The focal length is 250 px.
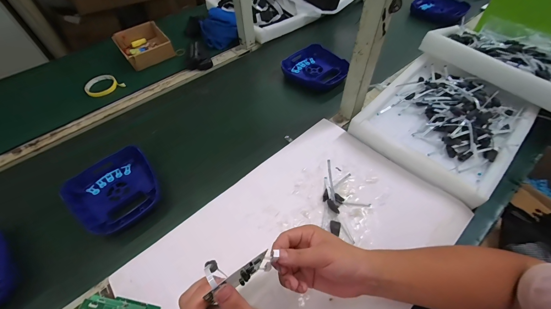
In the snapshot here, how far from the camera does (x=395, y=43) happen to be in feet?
3.659

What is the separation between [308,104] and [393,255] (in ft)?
1.589

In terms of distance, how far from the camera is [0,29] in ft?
4.495

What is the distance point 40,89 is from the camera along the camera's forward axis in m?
0.688

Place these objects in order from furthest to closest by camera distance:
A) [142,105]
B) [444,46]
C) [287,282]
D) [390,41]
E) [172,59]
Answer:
[390,41], [172,59], [142,105], [444,46], [287,282]

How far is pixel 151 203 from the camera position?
0.491m

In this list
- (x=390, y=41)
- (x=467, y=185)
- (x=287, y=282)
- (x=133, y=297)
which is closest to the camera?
(x=287, y=282)

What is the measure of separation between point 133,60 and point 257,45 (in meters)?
0.387

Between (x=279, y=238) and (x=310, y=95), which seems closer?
(x=279, y=238)

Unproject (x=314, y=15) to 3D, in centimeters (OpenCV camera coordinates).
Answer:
(13.6, -48.9, 87.8)

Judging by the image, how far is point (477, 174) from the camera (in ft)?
1.621

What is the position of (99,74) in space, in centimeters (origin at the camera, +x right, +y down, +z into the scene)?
(-52.7, -23.9, 75.0)

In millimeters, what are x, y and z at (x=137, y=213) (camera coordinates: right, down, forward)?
(-266, 113, 485)

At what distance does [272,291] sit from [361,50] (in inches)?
18.48

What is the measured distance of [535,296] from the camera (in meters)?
0.297

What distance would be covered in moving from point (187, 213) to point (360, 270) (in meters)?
0.479

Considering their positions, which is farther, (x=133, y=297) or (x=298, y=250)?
(x=133, y=297)

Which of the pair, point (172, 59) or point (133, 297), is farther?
point (172, 59)

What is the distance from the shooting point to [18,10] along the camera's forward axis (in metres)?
1.403

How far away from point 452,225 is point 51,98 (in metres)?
1.008

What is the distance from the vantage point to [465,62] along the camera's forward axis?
1.931ft

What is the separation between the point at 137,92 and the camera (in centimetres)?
73.1

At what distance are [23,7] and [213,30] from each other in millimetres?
1390
